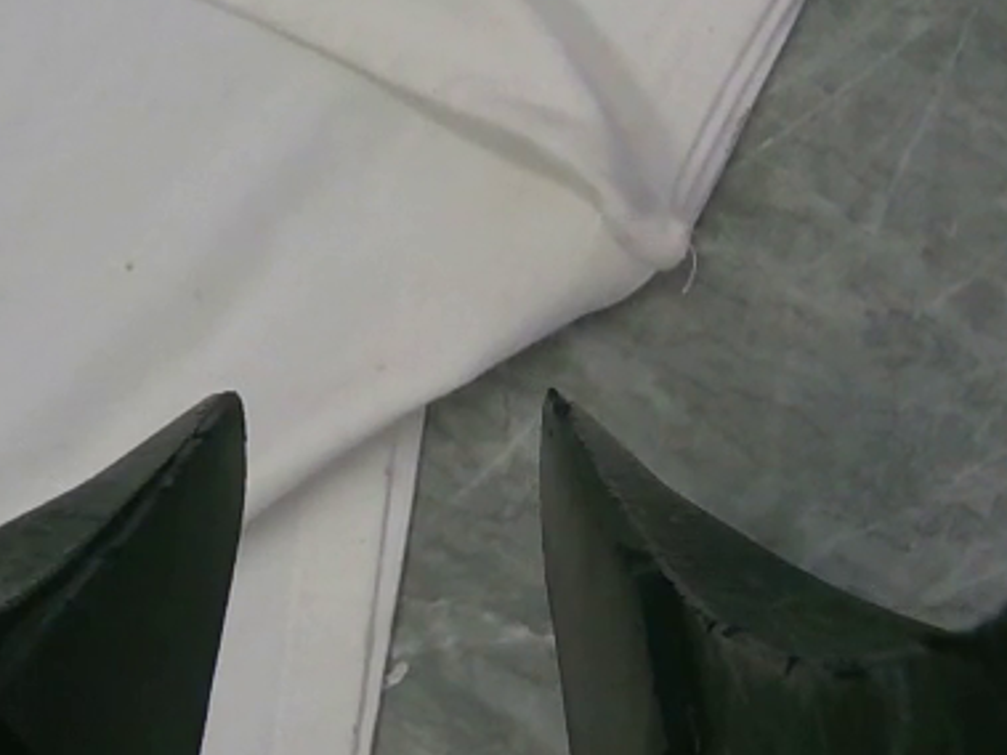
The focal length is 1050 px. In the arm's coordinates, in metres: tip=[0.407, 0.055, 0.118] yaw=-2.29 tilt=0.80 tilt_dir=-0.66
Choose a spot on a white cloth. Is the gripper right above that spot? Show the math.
White cloth: pixel (354, 33)
Spot straight below the gripper: (432, 336)
Gap right in the picture ≈ -0.018 m
Gap up in the picture ≈ 0.072 m
Picture right, in the arm's axes = (cos(yaw), sin(yaw)) = (cos(-2.29), sin(-2.29)) = (-0.659, -0.752)
Picture up, in the arm's axes = (-sin(yaw), cos(yaw)) = (0.752, -0.659)
Move = gap right × picture right + gap up × picture up = -0.018 × (-0.659, -0.752) + 0.072 × (0.752, -0.659) = (0.066, -0.034) m
Target = tip + move = (0.407, 0.055) + (0.066, -0.034) = (0.473, 0.021) m
Length of the move = √(0.066² + (-0.034)²) = 0.074 m
Lined up (within 0.02 m)? 0.074 ≥ 0.02, so no
